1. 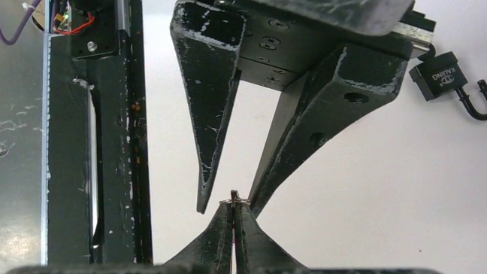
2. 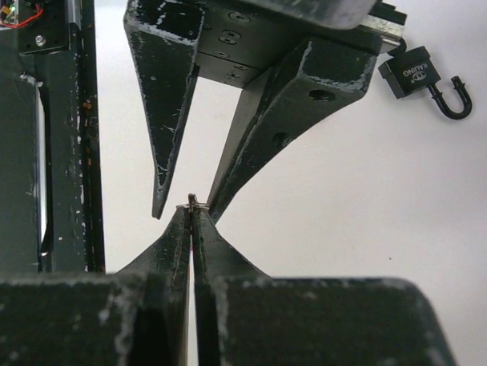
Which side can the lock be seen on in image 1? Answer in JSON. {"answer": "right"}
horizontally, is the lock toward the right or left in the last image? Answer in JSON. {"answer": "right"}
